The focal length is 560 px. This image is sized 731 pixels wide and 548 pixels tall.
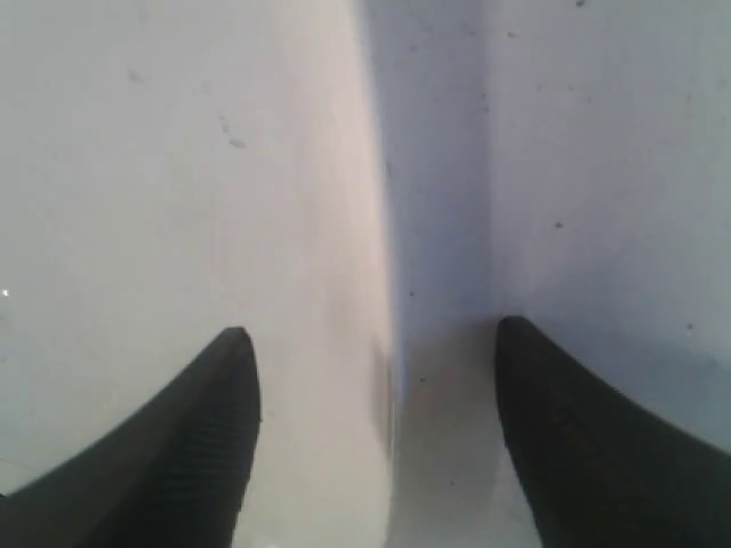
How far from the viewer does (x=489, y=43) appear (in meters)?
0.108

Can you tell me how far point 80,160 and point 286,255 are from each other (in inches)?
2.67

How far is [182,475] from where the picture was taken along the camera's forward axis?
3.06 inches

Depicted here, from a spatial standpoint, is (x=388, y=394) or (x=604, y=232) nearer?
(x=604, y=232)

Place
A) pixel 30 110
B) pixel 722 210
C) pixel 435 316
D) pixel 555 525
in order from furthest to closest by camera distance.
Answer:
pixel 30 110
pixel 435 316
pixel 722 210
pixel 555 525

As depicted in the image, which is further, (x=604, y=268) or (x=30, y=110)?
(x=30, y=110)

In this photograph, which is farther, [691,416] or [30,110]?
[30,110]

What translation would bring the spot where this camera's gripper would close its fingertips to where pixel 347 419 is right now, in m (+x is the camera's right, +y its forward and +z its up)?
(-0.004, 0.026, -0.012)

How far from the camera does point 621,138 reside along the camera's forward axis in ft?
0.341

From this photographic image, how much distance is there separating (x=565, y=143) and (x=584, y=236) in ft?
0.062

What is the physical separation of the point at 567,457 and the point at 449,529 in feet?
0.242

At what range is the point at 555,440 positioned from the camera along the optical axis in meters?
0.087

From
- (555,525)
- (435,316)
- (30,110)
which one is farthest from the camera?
(30,110)

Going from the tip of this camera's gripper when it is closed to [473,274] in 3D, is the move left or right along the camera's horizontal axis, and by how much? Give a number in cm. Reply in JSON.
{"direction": "right", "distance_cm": 2.5}

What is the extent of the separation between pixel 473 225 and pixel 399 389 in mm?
46

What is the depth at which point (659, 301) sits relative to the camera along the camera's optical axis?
0.363 feet

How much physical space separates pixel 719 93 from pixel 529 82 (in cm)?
3.1

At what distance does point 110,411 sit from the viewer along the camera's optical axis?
0.185 meters

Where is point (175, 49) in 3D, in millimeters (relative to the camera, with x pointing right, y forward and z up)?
(-45, 134, 47)

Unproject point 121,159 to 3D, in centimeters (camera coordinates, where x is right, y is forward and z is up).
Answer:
(-6.5, 15.1, 2.4)

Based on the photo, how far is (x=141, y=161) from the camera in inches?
5.83

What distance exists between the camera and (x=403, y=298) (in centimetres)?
13.3

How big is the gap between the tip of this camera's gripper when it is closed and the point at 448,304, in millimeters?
29

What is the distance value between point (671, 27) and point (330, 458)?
0.125 m

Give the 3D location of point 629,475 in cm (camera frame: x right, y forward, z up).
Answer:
(3.2, 6.9, -2.8)

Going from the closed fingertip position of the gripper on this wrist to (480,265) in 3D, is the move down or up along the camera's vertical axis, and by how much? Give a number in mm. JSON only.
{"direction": "up", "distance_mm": 28}

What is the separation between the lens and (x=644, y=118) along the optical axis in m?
0.101
